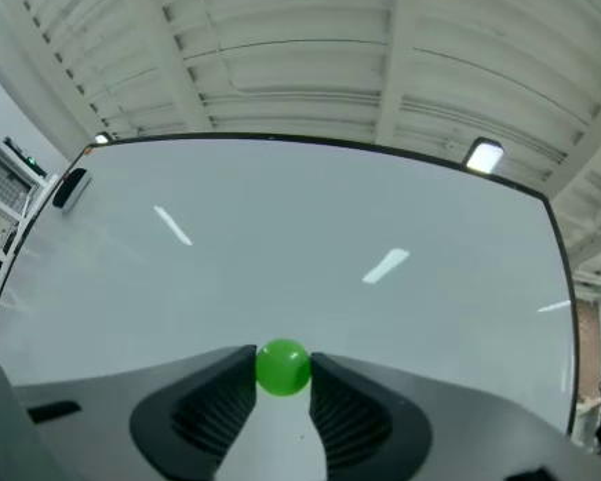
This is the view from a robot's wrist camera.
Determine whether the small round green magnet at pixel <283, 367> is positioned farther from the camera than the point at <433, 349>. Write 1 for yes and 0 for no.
0
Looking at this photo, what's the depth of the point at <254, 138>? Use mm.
approx. 368 mm
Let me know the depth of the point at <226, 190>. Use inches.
approx. 12.1 in
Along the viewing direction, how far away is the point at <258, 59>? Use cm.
approx. 115.2 cm
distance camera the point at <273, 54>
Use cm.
approx. 111.0 cm
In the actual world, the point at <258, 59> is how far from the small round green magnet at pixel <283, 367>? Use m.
approx. 1.705 m
